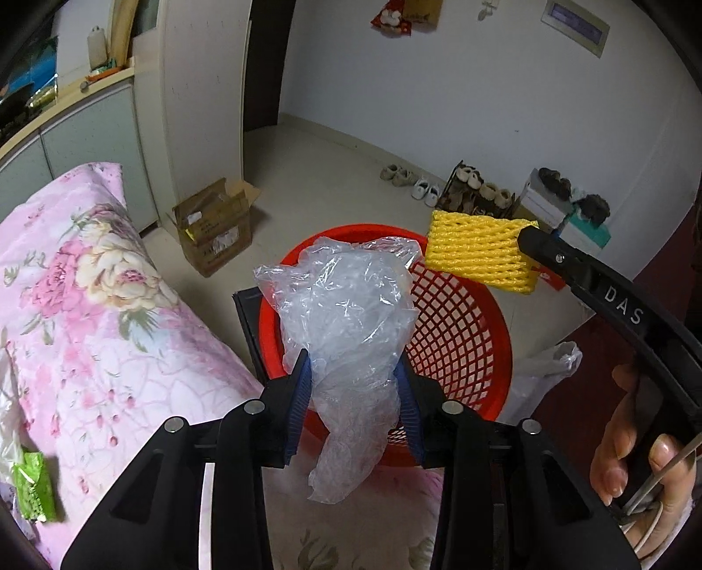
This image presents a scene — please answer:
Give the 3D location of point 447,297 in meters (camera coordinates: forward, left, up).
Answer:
(0.271, -0.101, -0.007)

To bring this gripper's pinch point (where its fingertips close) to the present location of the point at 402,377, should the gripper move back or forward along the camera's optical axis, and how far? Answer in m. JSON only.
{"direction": "back", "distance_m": 0.031}

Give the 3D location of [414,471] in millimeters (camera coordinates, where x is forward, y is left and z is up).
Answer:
(165, -47, -133)

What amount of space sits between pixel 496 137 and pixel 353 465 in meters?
1.763

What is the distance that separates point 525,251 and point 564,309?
5.680ft

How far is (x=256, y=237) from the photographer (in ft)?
3.659

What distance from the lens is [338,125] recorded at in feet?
5.876

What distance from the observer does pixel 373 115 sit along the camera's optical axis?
1.596 metres

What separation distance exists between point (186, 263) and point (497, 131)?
5.840 feet

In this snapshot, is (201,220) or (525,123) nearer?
(201,220)

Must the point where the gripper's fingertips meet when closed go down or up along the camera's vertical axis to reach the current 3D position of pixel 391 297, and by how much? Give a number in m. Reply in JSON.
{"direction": "up", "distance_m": 0.032}

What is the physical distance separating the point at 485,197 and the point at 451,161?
40.0 cm

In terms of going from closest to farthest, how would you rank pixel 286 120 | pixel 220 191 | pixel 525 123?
pixel 220 191 < pixel 525 123 < pixel 286 120

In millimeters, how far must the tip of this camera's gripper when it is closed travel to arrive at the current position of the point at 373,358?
26

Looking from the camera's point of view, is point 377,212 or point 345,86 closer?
point 377,212

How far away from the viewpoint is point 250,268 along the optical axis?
101.1cm

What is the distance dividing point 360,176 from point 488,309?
1553mm

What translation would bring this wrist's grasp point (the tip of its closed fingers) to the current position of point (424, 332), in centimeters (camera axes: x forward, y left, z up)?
(17.1, -8.5, -1.2)

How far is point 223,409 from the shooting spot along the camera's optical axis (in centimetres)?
12.2

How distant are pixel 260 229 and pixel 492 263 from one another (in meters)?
1.144

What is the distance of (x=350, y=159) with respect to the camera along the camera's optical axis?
171.4cm

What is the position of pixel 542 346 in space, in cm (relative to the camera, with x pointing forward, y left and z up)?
(110.7, -97.3, -27.8)

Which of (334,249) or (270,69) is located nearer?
(334,249)

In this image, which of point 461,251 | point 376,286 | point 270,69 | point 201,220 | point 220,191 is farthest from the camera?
point 270,69

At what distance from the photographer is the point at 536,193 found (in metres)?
1.173

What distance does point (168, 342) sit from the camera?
134mm

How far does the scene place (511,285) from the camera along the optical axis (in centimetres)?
15.1
